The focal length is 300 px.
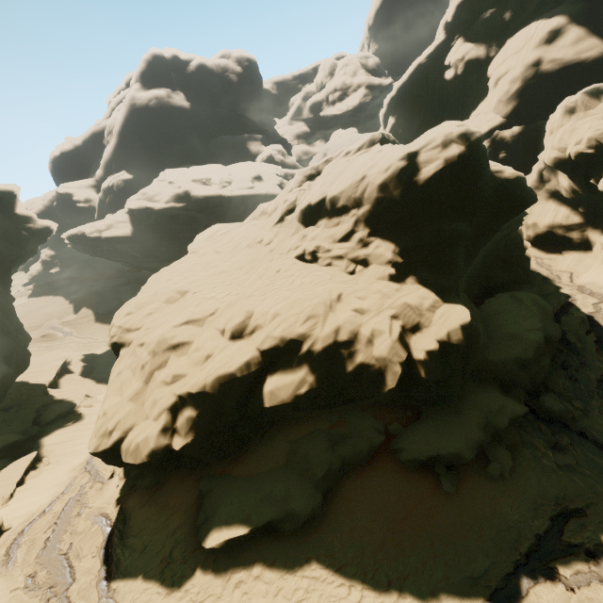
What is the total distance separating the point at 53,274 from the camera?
62.4 meters

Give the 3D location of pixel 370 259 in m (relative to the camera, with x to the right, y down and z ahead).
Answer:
(3.06, -1.85, 13.34)

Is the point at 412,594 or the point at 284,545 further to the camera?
the point at 284,545

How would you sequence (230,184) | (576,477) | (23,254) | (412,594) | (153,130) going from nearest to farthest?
1. (412,594)
2. (576,477)
3. (23,254)
4. (230,184)
5. (153,130)

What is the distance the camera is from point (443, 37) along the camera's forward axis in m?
36.6

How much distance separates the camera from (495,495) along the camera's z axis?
33.3 feet

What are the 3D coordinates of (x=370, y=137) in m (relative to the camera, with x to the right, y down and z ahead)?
(4.35, -10.33, 18.94)

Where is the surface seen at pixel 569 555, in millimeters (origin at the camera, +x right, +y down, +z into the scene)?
(7640, 7238, 8594)

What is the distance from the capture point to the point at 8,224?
93.7 ft

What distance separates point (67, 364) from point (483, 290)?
46.0 meters

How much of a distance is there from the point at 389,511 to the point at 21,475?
2344 centimetres

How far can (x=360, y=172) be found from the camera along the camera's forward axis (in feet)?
47.0

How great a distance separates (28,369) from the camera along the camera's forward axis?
34.3m

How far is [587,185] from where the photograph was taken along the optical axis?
802 inches

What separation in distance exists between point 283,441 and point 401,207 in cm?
1098

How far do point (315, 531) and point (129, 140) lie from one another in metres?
86.5

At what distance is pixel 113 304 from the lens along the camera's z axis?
55.3 meters

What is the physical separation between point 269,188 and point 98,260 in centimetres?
3963

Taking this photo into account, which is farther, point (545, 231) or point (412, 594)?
point (545, 231)

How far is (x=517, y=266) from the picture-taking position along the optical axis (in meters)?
21.2

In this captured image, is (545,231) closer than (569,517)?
No

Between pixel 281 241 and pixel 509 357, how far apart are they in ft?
42.8

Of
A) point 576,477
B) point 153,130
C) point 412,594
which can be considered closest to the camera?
point 412,594
